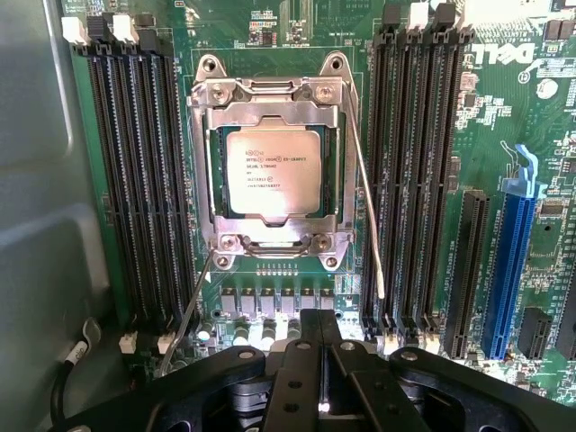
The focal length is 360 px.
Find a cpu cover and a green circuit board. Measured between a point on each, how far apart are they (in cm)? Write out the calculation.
Cpu cover: at (202, 153), depth ≈ 16.4 cm
Green circuit board: at (531, 135), depth ≈ 16.0 cm
Gap in the image plane ≈ 15.1 cm
Depth gap = 16.4 - 16.0 = 0.4 cm
Total distance = √(gap in the image plane² + depth gap²) = √(15.1² + 0.4²) = 15.1 cm
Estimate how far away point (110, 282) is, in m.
0.19
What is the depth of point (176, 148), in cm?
16.4
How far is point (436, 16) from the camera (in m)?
0.13
